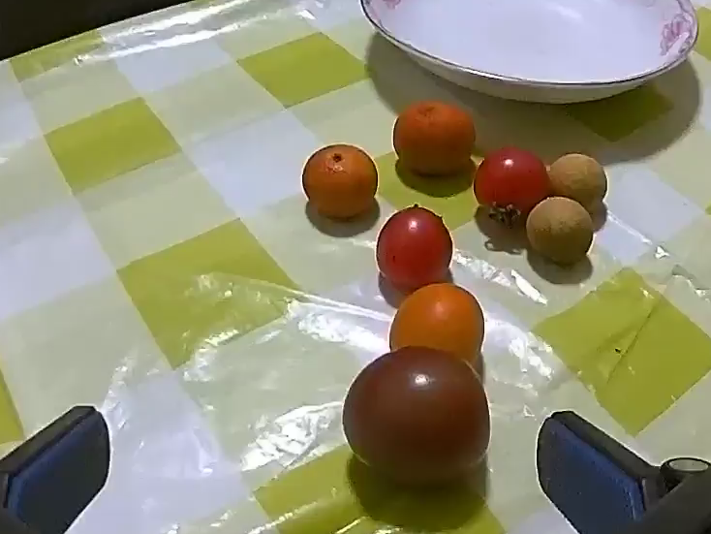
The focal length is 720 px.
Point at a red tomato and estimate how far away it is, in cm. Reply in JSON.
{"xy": [412, 244], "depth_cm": 25.6}
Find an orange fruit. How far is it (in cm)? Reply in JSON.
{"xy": [342, 174], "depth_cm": 28.3}
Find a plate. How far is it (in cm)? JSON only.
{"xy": [530, 16], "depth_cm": 39.3}
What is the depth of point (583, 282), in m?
0.26
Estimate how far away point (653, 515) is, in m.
0.08
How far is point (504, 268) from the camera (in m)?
0.27
